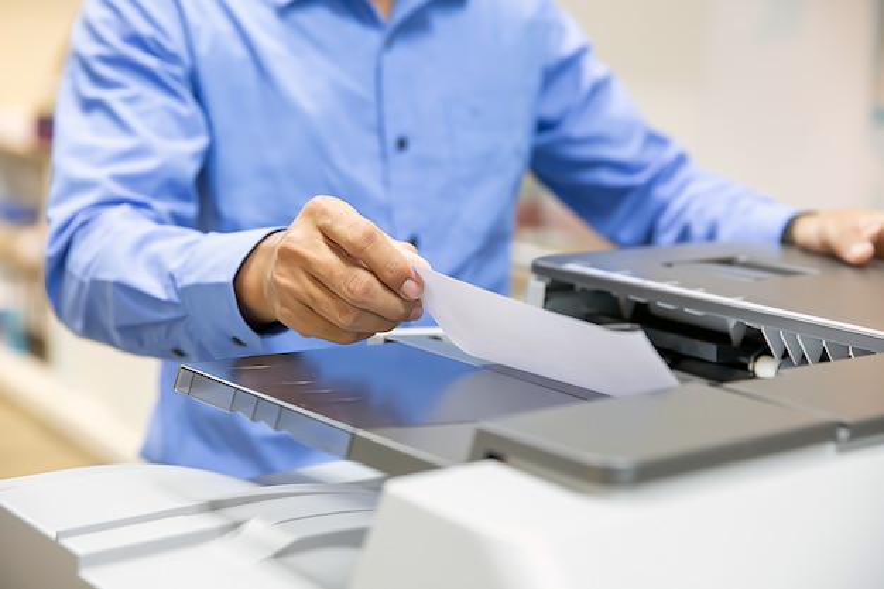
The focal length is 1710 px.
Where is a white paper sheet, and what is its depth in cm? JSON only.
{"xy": [542, 341], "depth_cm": 142.2}
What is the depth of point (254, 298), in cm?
170.4
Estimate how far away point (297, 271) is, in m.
1.575
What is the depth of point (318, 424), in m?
1.381
